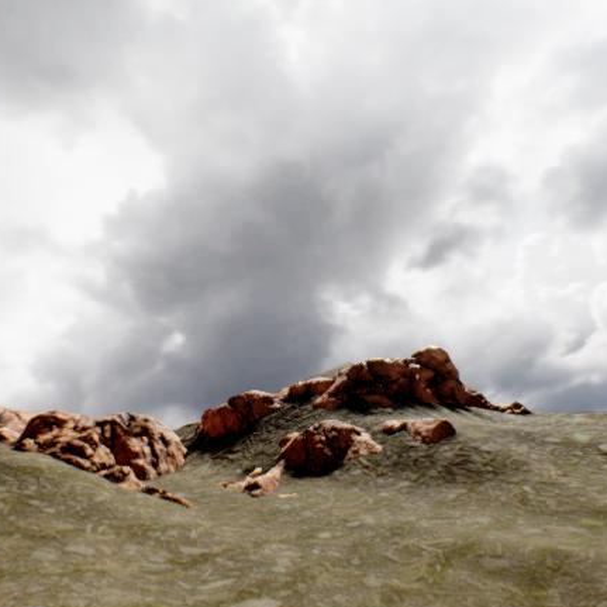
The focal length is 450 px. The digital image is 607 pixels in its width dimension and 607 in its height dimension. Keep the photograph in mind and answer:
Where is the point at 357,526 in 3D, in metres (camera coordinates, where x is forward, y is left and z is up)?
(21.29, -2.41, -10.10)

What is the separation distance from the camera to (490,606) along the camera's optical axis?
14.0 metres

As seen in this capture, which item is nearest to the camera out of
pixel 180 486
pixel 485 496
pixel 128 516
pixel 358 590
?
pixel 358 590

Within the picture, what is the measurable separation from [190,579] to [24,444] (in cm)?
1701

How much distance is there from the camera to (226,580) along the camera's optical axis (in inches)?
625

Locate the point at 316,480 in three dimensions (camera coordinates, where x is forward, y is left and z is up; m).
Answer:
(29.64, -0.79, -11.32)

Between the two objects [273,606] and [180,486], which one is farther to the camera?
[180,486]

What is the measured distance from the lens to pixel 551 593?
14258 mm

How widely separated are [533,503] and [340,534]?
31.4ft

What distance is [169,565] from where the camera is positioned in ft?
54.7

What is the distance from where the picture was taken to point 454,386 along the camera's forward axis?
50.8 meters

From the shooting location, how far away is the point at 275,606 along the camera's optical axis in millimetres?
14308

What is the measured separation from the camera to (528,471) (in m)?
26.6

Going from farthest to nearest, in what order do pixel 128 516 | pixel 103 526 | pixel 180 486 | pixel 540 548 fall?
pixel 180 486, pixel 128 516, pixel 103 526, pixel 540 548

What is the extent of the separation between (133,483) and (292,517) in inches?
376

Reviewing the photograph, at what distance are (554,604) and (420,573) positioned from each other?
418 cm

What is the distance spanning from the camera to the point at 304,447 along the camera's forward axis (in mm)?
33438

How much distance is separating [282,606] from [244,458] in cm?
2358

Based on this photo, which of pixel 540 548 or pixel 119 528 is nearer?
pixel 540 548

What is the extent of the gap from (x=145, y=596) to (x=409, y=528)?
36.8 feet

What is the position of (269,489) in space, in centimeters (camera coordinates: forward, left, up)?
(2914, 213, -1165)

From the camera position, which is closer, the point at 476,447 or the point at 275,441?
the point at 476,447

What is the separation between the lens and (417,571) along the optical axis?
16.6 meters
